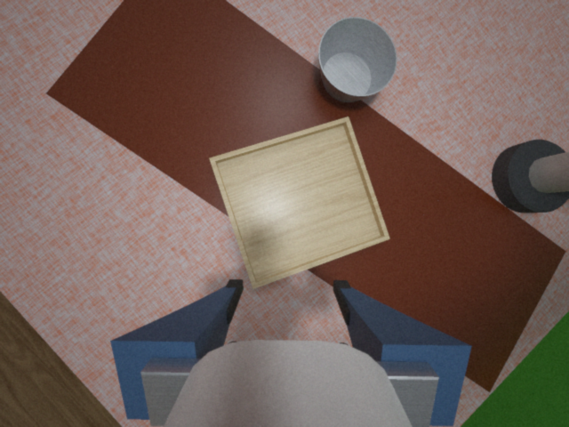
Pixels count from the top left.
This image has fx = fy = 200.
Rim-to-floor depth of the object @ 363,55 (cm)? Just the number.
3.0
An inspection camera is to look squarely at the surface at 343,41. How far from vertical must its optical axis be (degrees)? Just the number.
67
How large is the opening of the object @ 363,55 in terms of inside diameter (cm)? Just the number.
8.4
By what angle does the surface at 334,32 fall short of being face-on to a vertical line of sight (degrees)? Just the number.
71
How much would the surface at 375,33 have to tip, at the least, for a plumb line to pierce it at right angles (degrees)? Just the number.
72
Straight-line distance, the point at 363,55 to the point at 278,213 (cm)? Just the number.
21.6
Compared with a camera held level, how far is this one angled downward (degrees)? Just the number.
85
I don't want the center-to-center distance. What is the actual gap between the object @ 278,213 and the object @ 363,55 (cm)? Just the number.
1.7
